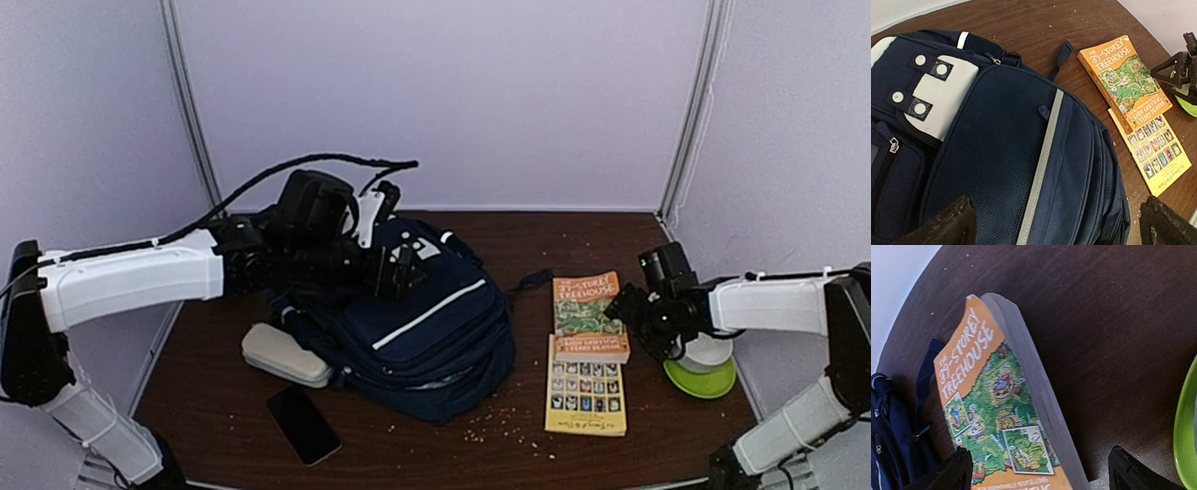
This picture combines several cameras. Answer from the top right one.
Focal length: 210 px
Prompt: How far must the jaws travel forward to reach the level of the bag @ (x=1008, y=133)?
[A] 25.9 cm
[B] 12.2 cm
[C] 17.7 cm
Response: [B] 12.2 cm

Prompt: Is the target, the bag @ (x=1008, y=133), left or right of where the fingers are?
[A] left
[B] right
Response: [A] left

